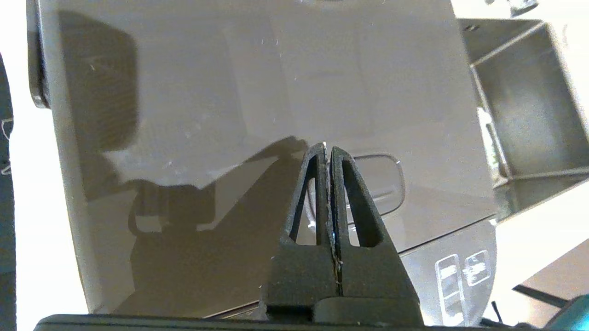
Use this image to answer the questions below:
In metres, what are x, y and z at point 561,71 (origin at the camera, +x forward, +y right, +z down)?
(0.730, 0.651, -0.239)

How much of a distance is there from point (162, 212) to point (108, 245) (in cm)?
2.5

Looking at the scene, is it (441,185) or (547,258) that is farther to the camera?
(547,258)

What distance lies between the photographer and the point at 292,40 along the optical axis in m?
0.17

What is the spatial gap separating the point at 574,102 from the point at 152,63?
94.4 centimetres

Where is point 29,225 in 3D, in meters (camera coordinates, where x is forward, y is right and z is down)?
(0.243, -0.218, 0.047)

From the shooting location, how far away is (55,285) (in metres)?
0.24

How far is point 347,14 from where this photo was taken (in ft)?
0.64

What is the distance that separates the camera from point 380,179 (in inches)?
6.95

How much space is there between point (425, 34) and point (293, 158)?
0.14m

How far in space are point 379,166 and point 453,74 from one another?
0.10 m

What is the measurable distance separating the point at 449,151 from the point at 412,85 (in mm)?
50

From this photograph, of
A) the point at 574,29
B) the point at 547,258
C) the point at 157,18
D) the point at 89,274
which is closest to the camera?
the point at 89,274

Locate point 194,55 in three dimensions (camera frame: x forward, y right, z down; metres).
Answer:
(0.151, -0.051, -0.057)

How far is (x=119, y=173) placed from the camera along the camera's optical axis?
0.13m

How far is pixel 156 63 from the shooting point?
14.4 cm

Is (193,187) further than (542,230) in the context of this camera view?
No

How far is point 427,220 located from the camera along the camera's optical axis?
0.18 metres

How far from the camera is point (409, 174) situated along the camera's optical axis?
0.18 metres

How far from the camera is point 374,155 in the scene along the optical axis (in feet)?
0.58

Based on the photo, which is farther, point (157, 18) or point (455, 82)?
point (455, 82)

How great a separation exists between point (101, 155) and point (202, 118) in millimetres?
47

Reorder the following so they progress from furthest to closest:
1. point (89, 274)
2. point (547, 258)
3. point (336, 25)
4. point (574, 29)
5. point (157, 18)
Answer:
point (574, 29)
point (547, 258)
point (336, 25)
point (157, 18)
point (89, 274)
